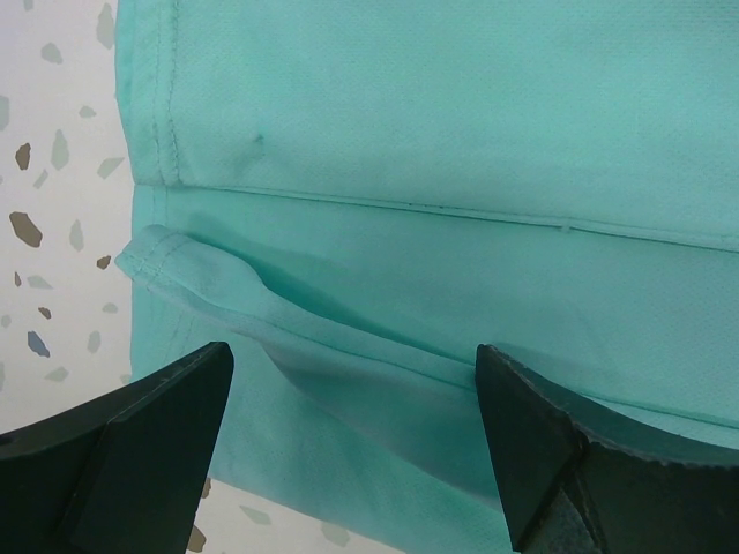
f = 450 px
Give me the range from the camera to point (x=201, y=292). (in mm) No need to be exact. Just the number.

166

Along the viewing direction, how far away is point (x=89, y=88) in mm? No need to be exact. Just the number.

190

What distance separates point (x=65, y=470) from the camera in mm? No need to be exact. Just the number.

68

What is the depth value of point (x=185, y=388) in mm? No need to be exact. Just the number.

111

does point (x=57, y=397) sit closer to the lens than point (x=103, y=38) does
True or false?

false

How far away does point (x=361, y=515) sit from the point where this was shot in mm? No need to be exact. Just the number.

179

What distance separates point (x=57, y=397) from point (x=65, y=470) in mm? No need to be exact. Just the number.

188

